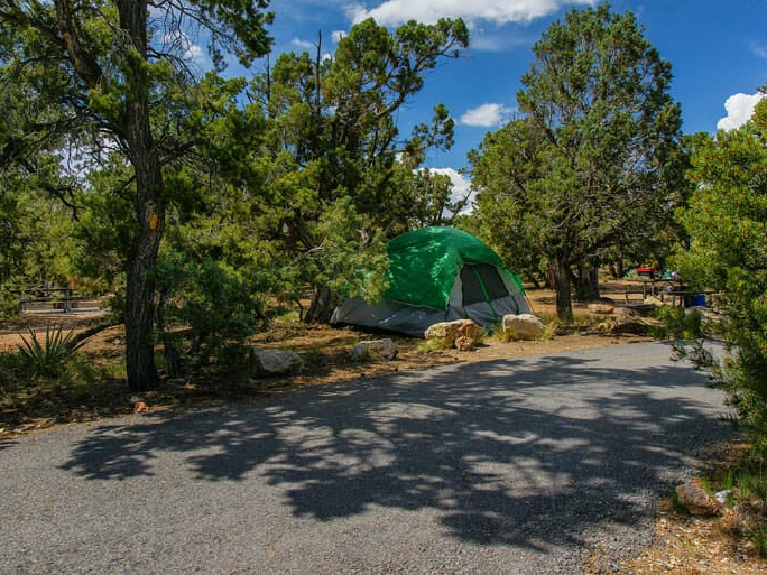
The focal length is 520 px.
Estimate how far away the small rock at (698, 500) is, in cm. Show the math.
Endpoints: (677, 502), (721, 503)
True size ≈ 26.9 cm
Size in the image = √((721 - 677)² + (503 - 502)²) = 44 px
Distance from the camera = focal length × true size / size in the image = 520 × 26.9 / 44 = 317.9 cm
